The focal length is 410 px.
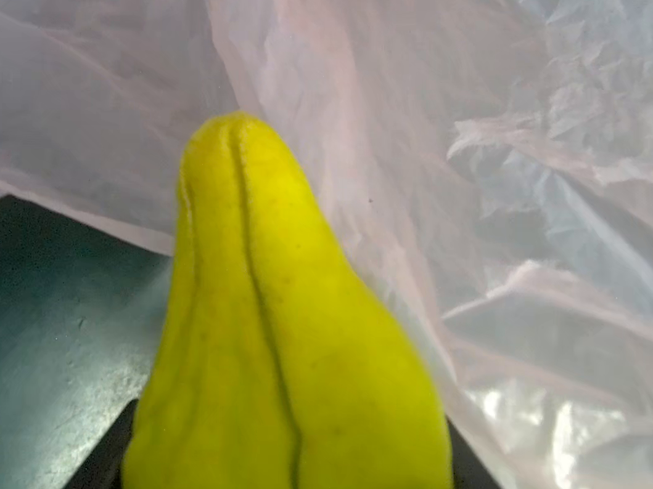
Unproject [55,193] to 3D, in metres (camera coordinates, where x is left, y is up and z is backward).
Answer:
(0.094, 0.016, -0.131)

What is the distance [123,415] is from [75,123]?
0.103 m

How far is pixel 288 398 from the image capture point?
0.071m

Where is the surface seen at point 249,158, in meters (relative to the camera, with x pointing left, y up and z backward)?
(0.016, 0.016, -0.080)

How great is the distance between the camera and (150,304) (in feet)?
0.516

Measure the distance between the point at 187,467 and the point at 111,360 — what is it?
106mm

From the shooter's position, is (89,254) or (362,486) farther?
(89,254)

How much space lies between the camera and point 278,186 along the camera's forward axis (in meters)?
0.081

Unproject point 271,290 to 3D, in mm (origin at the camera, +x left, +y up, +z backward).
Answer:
(10, -7, -74)

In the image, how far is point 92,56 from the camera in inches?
5.12

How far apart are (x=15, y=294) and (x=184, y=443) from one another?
0.105 metres

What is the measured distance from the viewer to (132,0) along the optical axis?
0.134m

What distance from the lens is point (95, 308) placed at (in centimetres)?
14.5

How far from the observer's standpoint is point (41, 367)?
138mm

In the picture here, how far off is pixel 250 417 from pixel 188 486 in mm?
12

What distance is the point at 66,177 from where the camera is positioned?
13.2 cm

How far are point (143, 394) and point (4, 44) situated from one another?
0.389 ft

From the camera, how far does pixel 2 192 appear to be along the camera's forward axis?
12.2 centimetres
